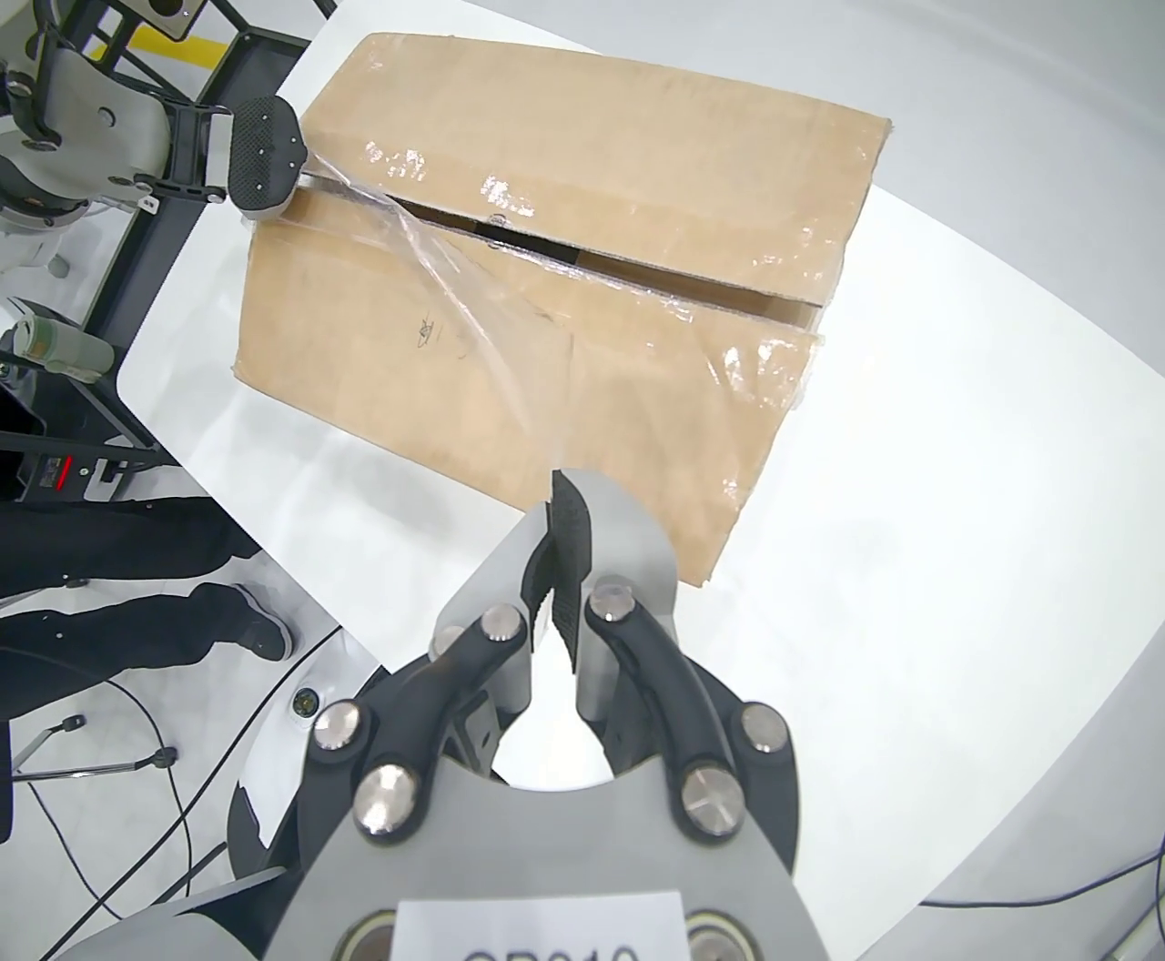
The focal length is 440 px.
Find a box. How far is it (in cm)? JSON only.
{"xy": [584, 166], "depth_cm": 21.5}
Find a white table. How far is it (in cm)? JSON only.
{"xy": [955, 473], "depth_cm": 32.4}
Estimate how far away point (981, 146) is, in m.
0.852
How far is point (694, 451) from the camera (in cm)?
19.8
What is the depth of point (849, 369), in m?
0.344
